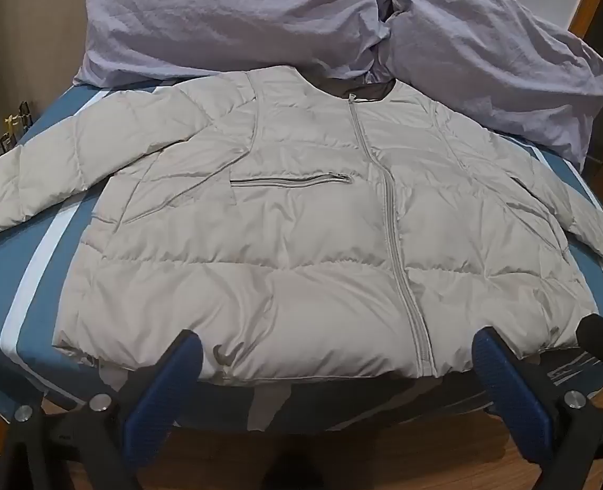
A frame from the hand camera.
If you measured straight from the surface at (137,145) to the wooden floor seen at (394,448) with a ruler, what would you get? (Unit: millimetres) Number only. 948
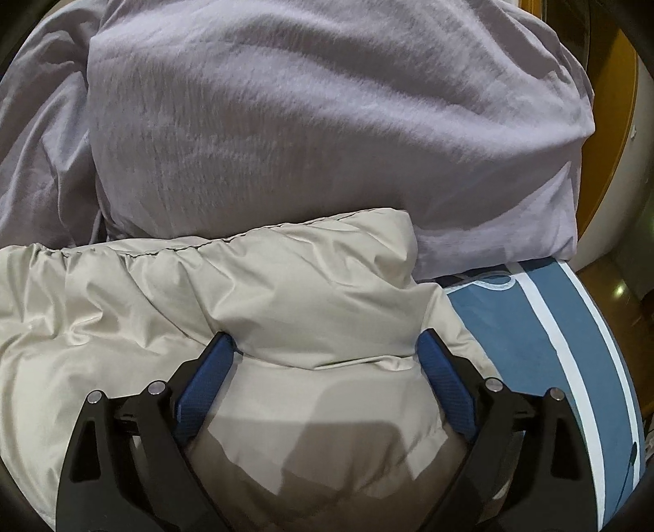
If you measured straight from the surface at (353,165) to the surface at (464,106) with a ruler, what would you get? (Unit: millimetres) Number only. 80
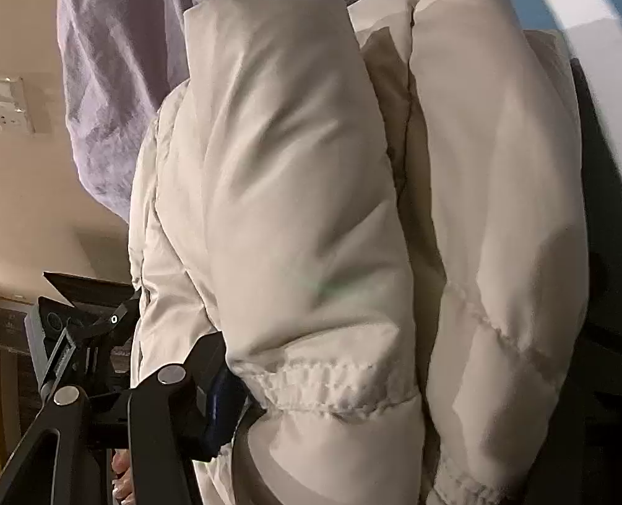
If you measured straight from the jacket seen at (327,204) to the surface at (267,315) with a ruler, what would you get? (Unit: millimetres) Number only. 27
